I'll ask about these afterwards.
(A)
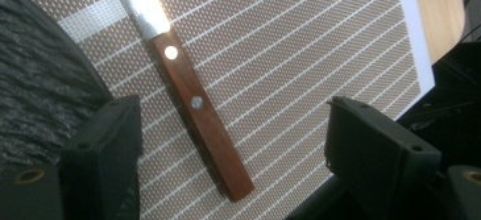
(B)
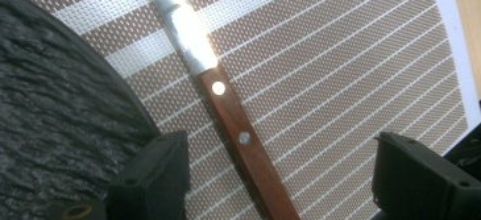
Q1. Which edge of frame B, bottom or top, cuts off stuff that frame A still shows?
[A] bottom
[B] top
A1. A

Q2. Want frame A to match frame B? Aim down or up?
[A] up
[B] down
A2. A

